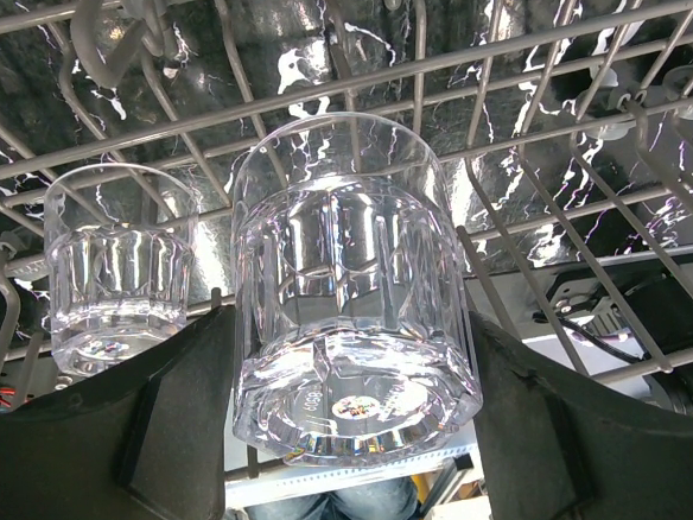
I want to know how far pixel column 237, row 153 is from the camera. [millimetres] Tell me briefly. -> It's roughly 256 mm from the lens.
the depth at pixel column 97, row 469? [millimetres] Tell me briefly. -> Pixel column 97, row 469 sits about 59 mm away.
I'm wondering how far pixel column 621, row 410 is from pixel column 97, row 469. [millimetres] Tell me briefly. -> approx 72 mm
